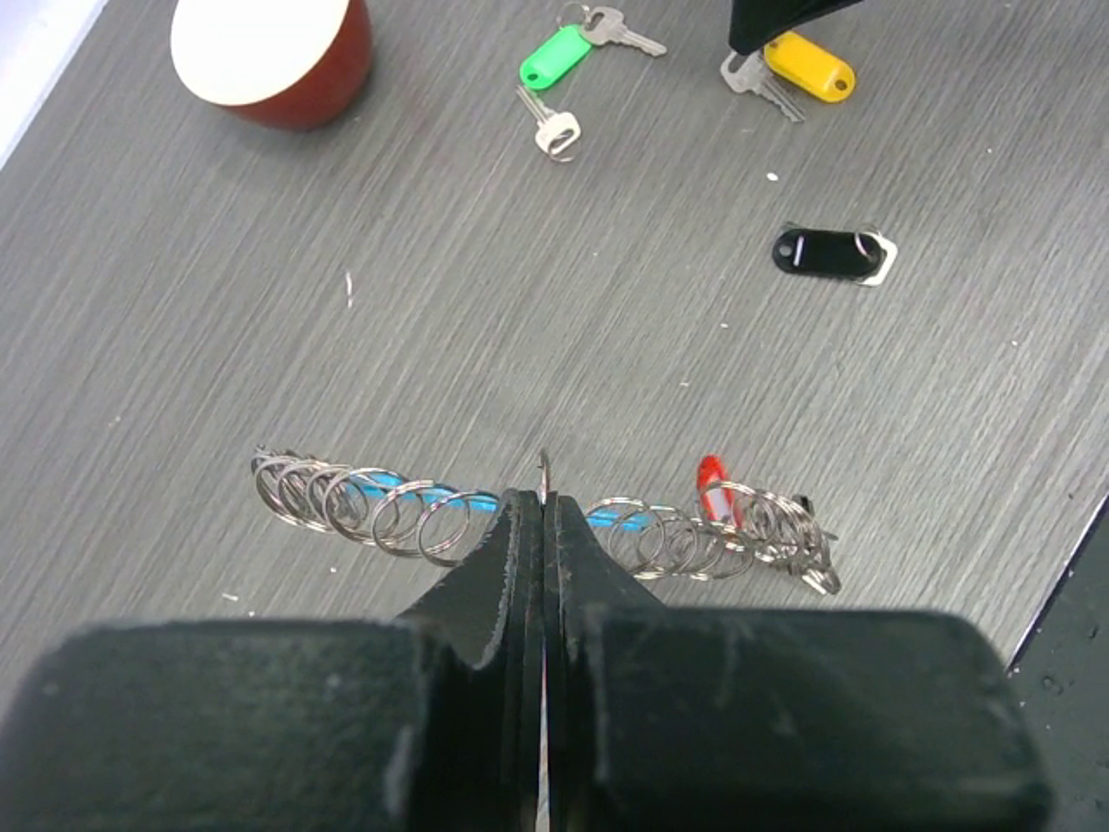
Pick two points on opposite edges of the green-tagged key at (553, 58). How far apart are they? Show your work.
Actual size ≈ 4.2 cm
Endpoints: (525, 85), (580, 35)
Size in the image = sqrt((580 - 525)^2 + (85 - 35)^2) = 74 px
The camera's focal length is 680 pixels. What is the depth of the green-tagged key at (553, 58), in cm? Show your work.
Distance = focal length * actual size / size in the image = 680 * 4.2 / 74 = 38.6 cm
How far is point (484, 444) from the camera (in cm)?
35.2
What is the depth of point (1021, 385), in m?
0.290
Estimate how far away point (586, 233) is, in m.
0.359
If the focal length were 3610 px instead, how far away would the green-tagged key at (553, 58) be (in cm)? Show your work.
Distance = focal length * actual size / size in the image = 3610 * 4.2 / 74 = 204.9 cm
